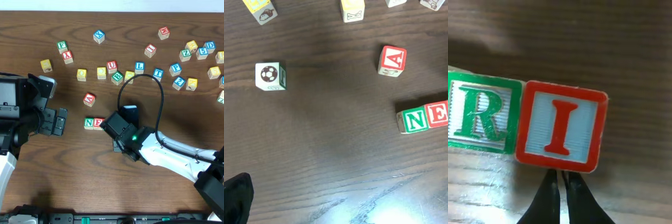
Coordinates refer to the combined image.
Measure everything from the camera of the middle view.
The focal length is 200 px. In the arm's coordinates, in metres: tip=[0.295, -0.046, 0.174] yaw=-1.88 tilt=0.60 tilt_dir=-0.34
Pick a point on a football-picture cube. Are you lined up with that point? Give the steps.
Football-picture cube: pixel (269, 76)
Spot straight below the gripper: (345, 158)
Offset right in the picture ≈ -0.095 m
Offset up in the picture ≈ 0.102 m
Picture right, in the arm's axes = (cos(yaw), sin(yaw)) = (cos(-1.88), sin(-1.88)) = (-0.304, -0.953)
Picture up, in the arm's axes = (-sin(yaw), cos(yaw)) = (0.953, -0.304)
Move = offset right × picture right + offset up × picture up = -0.095 × (-0.304, -0.953) + 0.102 × (0.953, -0.304) = (0.126, 0.060) m
New position = tip + move = (0.295, -0.046) + (0.126, 0.060) = (0.421, 0.014) m
Length of the move = √(0.126² + 0.060²) = 0.140 m
Lined up (within 0.02 m)? 0.140 ≥ 0.02, so no
